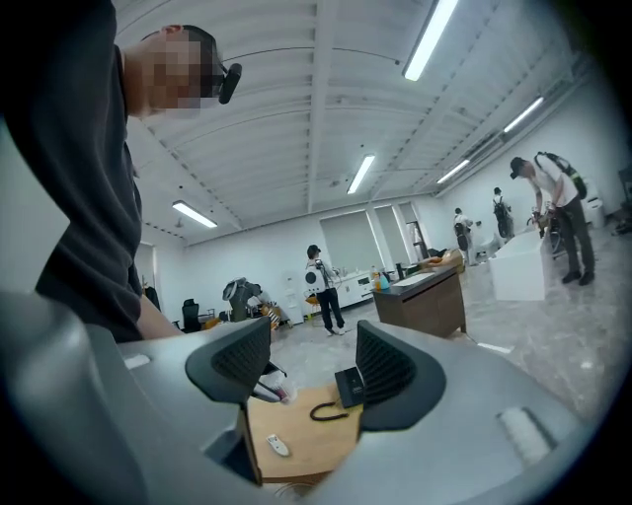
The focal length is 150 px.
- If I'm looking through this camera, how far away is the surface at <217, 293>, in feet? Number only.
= 11.0
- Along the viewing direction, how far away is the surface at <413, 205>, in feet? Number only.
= 13.9
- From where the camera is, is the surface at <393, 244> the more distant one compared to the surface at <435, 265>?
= Yes.
